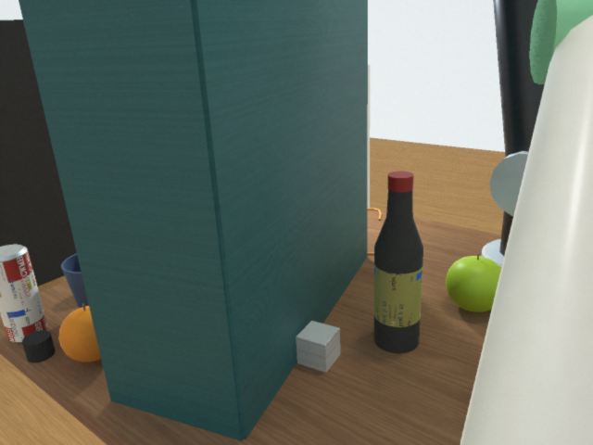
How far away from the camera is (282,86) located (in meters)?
0.52

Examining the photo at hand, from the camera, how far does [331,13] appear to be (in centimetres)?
62.6

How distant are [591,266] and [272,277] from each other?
34.5 centimetres

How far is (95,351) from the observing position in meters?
0.64

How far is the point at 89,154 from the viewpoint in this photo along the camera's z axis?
464mm

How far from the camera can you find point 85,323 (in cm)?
63.4

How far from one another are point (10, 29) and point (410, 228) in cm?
244.0

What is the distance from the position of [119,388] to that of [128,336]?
3.27 inches

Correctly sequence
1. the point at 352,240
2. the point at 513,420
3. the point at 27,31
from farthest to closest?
the point at 352,240 → the point at 27,31 → the point at 513,420

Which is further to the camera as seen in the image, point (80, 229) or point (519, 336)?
point (80, 229)

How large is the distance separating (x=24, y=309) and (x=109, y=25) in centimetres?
46.2

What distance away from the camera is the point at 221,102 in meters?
0.42

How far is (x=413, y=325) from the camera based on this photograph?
0.64m

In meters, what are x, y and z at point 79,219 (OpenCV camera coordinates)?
(-0.217, -0.003, 0.501)

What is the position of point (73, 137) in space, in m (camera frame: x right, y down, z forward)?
(-0.207, -0.079, 0.464)

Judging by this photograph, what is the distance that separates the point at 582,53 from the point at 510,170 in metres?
0.38

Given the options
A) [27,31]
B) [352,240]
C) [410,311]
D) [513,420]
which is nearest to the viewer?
[513,420]

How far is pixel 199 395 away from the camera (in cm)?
52.3

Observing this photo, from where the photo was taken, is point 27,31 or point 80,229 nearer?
point 27,31

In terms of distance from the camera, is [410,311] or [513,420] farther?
[410,311]

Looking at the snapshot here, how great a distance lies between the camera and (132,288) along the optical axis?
0.51 m

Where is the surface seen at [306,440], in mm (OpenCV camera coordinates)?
(10, 226, 519)

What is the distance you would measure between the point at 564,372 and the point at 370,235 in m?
0.80
